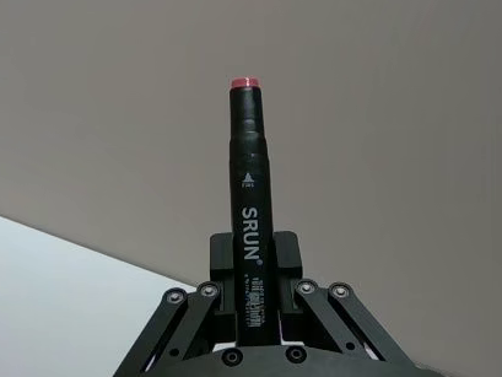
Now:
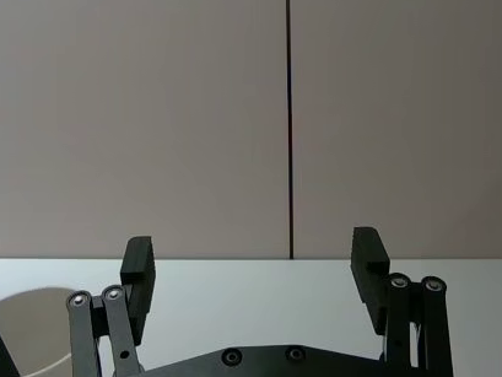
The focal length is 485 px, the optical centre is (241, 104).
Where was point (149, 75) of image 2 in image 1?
[384, 83]
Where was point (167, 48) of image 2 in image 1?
[423, 52]
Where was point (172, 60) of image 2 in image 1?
[424, 70]
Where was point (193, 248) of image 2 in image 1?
hidden
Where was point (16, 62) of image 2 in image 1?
[213, 25]
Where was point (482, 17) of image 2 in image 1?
out of view
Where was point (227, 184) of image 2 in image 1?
[450, 263]
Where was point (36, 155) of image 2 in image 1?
[202, 148]
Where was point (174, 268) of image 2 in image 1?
hidden
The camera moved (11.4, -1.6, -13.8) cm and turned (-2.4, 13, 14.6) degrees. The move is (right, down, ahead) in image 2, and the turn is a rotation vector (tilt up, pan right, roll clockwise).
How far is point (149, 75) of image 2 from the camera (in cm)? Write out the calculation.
Match in image 1: (384, 83)
Lens distortion: small
Corrected for the turn = (384, 83) rotated by (2.4, -13, -14.6) degrees = (260, 43)
Disparity in x = 260 − 149 = 111 px
Pixels from centre = 260 − 241 = 19 px
Depth = (focal length × move right − pixels from centre × move ahead) / disparity = (485 × 11.4 − 19 × (-13.8)) / 111 = (5529 − (-262.2)) / 111 = 5791.2 / 111 = 52.2 cm
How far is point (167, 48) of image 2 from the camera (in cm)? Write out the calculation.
Match in image 1: (423, 52)
Lens distortion: small
Corrected for the turn = (423, 52) rotated by (2.4, -13, -14.6) degrees = (287, 6)
Disparity in x = 287 − 167 = 120 px
Pixels from centre = 287 − 241 = 46 px
Depth = (focal length × move right − pixels from centre × move ahead) / disparity = (485 × 11.4 − 46 × (-13.8)) / 120 = (5529 − (-634.8)) / 120 = 6163.8 / 120 = 51.4 cm
